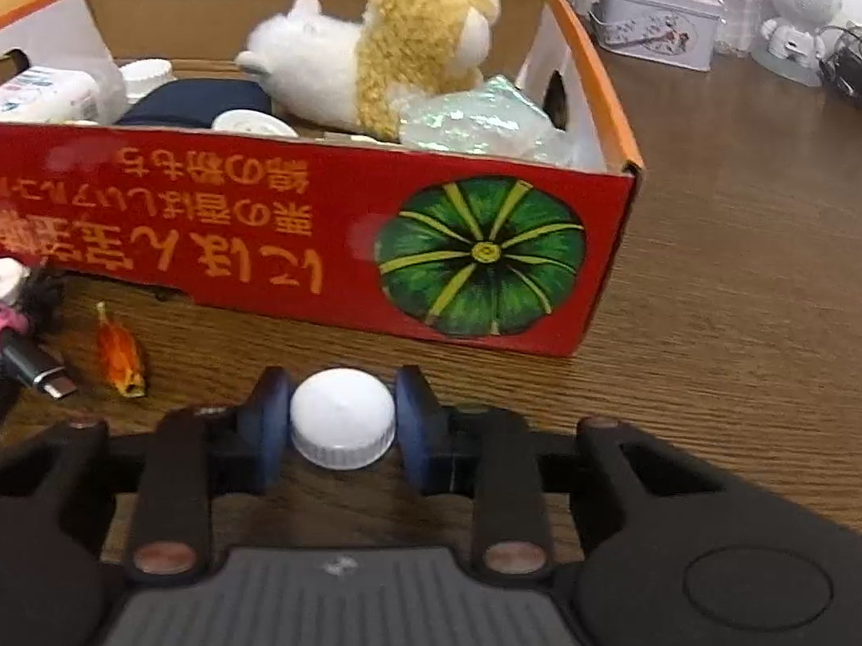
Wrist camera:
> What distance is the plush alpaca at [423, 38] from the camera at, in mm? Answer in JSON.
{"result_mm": 231}
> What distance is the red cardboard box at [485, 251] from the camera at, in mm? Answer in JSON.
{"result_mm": 162}
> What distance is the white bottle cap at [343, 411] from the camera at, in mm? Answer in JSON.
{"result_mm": 117}
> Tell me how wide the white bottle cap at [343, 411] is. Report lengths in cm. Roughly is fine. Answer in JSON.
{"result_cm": 2}
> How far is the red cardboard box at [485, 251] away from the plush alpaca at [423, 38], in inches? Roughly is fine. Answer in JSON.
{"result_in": 4}
